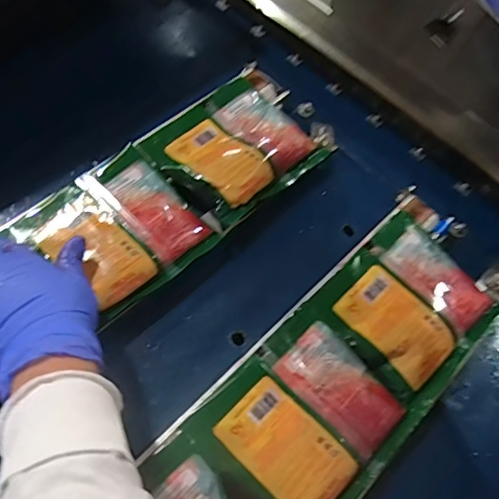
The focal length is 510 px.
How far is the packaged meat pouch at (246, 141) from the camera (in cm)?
53.6
